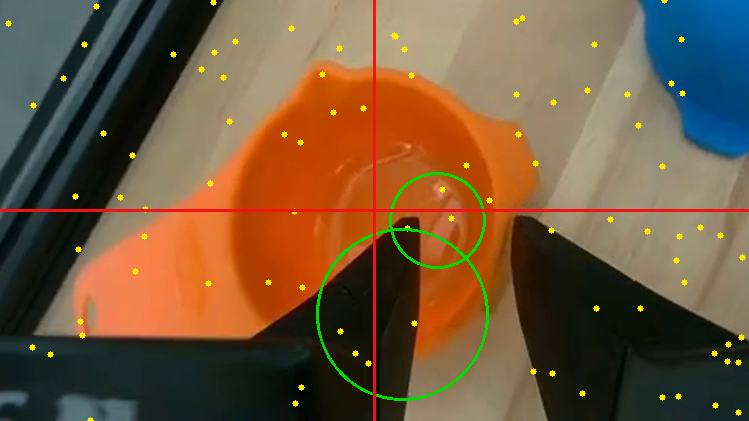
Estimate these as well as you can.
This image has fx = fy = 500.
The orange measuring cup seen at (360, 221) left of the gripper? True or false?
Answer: True
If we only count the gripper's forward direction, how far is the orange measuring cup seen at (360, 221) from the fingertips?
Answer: 3.5 centimeters
